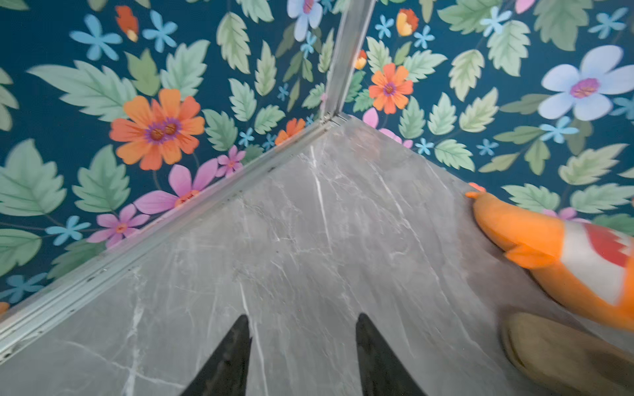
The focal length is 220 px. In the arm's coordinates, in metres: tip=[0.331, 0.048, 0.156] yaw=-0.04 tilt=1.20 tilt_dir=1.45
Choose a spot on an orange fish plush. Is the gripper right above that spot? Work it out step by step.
Orange fish plush: at (562, 260)
Going straight down, the gripper lands at: (273, 369)
Offset right in the image ≈ 0.323 m
Offset up in the image ≈ 0.097 m
Image right, in the arm's axes = (cos(yaw), sin(yaw)) = (cos(-0.04), sin(-0.04)) = (0.999, -0.040)
Image up, in the arm's axes = (-sin(yaw), cos(yaw)) = (0.040, 0.999)
Move = offset right * image right + offset up * image up = 0.323 * (0.999, -0.040) + 0.097 * (0.040, 0.999) = (0.327, 0.084) m
New position = tip + move = (0.331, 0.048) + (0.327, 0.084) = (0.658, 0.132) m
Distance to move = sqrt(0.327^2 + 0.084^2) = 0.338 m
Lined up (within 0.02 m)? 0.338 >= 0.02, so no
